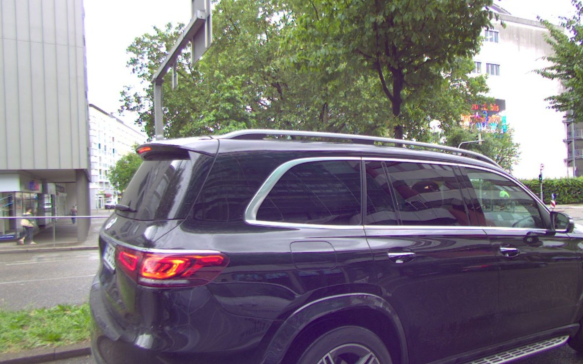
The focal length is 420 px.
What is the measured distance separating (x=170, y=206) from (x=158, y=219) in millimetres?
124

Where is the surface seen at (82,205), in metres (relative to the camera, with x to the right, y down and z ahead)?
(-10.87, 1.20, 21.86)

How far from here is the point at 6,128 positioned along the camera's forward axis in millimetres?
19866

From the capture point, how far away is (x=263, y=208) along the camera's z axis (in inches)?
85.7

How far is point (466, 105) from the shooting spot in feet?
110

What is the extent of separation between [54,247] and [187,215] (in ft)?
44.5

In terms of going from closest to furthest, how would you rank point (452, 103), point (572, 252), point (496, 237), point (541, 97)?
point (496, 237), point (572, 252), point (541, 97), point (452, 103)

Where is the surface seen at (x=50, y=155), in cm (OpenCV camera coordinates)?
(-1182, -123, 2066)

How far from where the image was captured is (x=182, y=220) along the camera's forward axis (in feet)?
6.62

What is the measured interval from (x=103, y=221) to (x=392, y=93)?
5376 mm

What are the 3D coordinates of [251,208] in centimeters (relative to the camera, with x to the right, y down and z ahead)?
(-21, 14, 219)

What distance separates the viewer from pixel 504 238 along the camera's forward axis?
10.1 ft

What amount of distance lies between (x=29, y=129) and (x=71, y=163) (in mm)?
2305

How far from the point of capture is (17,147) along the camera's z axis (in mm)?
20040

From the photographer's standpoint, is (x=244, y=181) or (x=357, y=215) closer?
(x=244, y=181)

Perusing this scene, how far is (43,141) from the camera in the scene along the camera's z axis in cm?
2057

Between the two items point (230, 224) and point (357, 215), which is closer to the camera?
point (230, 224)

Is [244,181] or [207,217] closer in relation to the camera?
[207,217]

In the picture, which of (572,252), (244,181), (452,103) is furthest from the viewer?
(452,103)

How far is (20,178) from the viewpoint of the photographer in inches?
837

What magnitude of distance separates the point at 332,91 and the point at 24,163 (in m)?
19.2

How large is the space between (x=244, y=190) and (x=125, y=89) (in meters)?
27.8

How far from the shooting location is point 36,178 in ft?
89.1
